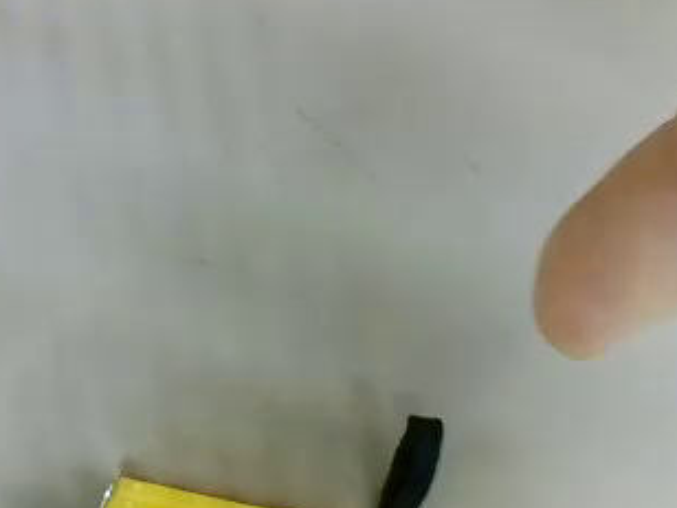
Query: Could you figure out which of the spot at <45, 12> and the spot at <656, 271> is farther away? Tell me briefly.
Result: the spot at <45, 12>
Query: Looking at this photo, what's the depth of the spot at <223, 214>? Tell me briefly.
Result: About 16.7 centimetres.
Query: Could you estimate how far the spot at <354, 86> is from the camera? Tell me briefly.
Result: About 16.5 centimetres from the camera.
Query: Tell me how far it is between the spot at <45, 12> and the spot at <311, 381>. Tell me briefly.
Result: 9.9 centimetres or so.
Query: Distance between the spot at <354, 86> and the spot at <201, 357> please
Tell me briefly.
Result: 6.7 centimetres or so.
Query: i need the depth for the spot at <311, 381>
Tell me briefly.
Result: 17.5 centimetres or so.
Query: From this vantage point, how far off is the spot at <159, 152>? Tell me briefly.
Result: Somewhere near 16.3 centimetres.
